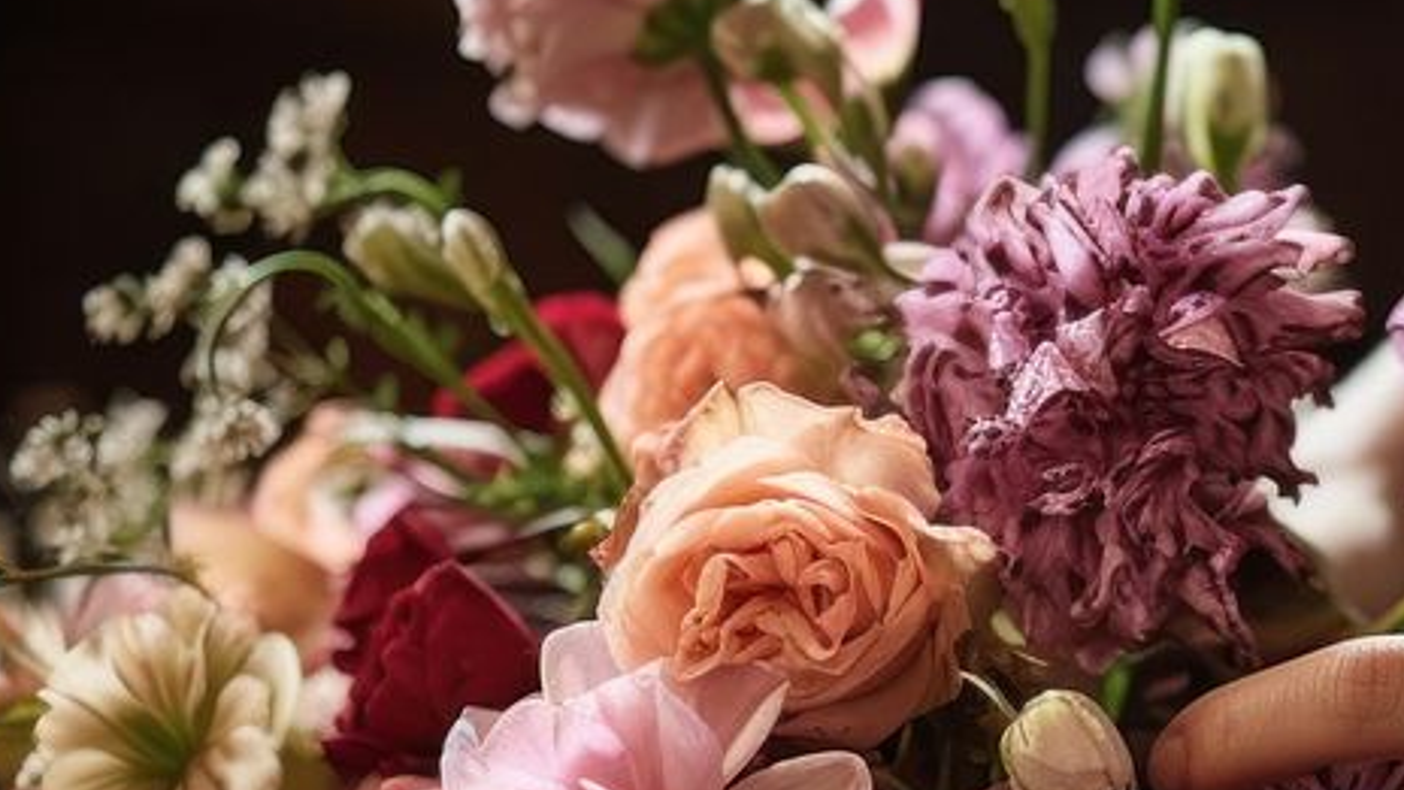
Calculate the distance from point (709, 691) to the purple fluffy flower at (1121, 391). Approximately 8.6 cm
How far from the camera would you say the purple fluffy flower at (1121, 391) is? Approximately 84.6 cm
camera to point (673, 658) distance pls Approximately 85.0 cm
